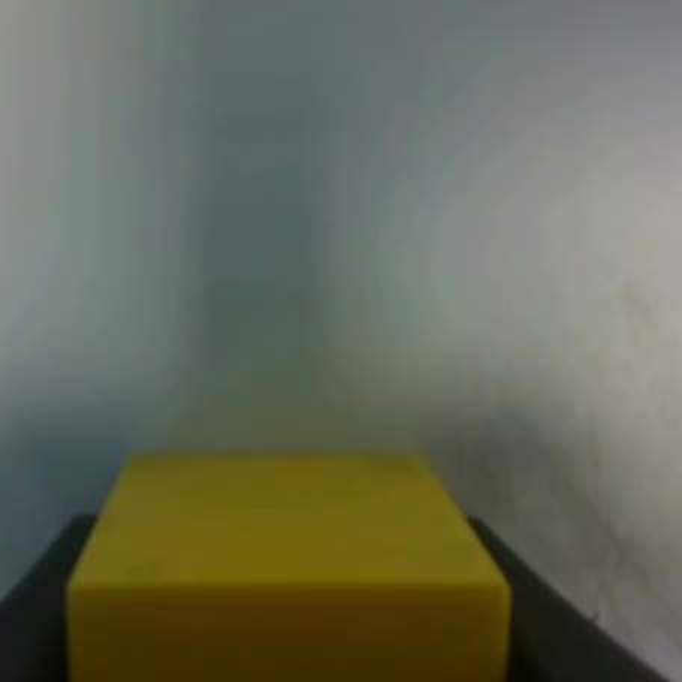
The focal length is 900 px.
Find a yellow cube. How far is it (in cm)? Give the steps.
Location: (240, 569)
Endpoints: (75, 569), (495, 569)
Apparent size = 495 - 75 = 420 px
Actual size ≈ 4.5 cm
Distance from the camera = focal length × actual size / apparent size = 900 × 4.5 / 420 = 9.6 cm
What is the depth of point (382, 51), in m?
0.13
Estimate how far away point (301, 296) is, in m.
0.13
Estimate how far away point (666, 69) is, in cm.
13.1
